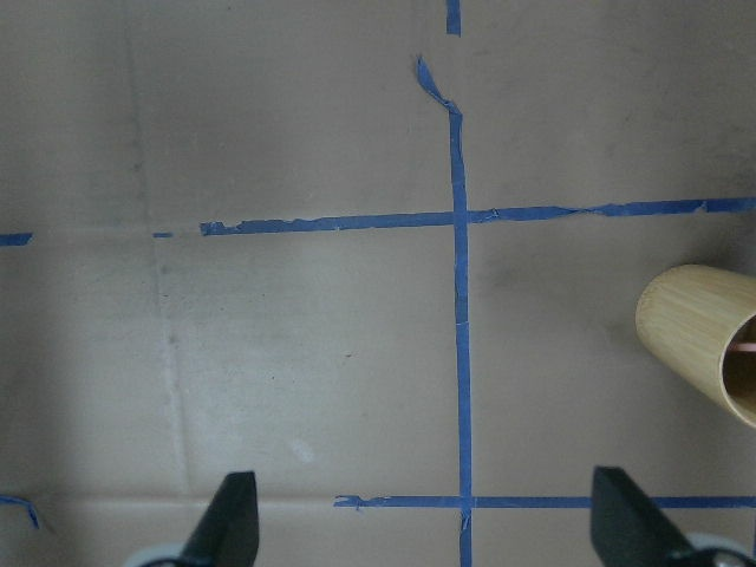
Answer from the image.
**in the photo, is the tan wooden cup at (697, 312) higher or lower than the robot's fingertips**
higher

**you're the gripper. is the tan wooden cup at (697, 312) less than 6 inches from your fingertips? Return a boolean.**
false

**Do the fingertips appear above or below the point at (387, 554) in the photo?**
above

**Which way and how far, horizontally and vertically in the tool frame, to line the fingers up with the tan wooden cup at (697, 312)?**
right by 7.1 inches and up by 1.0 inches

